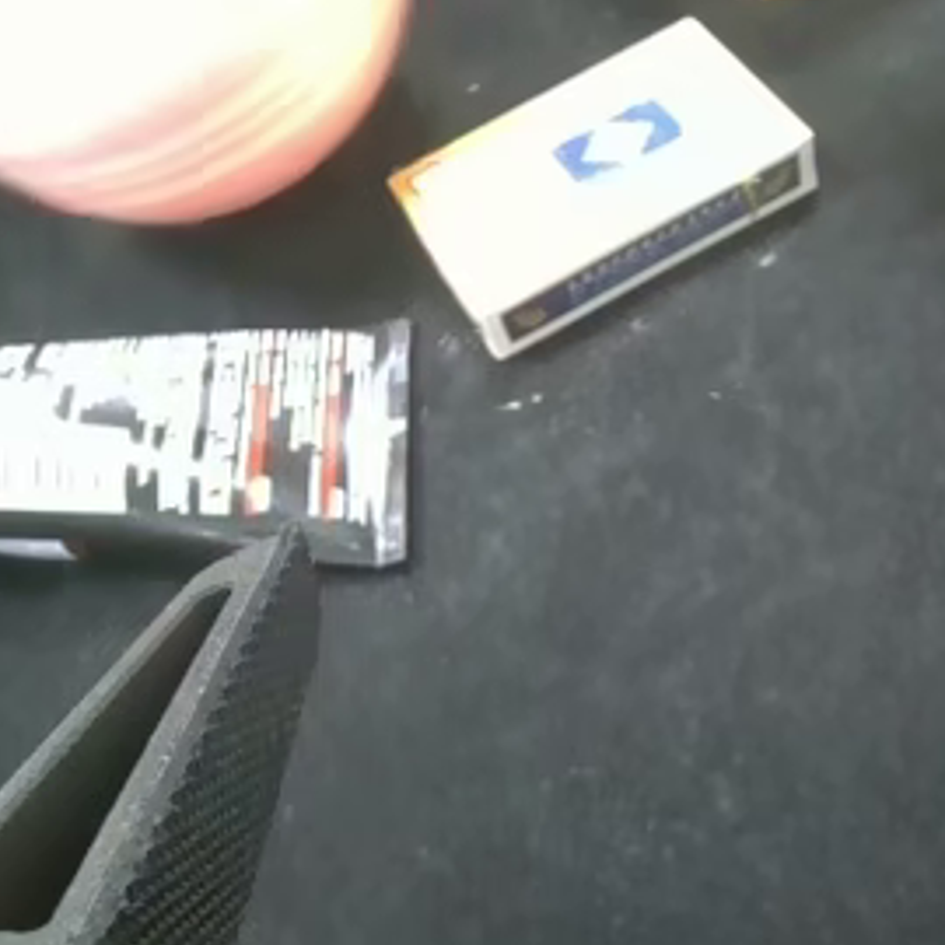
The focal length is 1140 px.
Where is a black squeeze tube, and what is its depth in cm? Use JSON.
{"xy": [103, 449], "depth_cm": 25.8}
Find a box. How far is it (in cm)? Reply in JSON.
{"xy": [617, 173], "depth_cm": 28.7}
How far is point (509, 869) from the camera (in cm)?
22.8
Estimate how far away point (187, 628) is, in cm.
10.4
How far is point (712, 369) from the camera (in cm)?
27.5
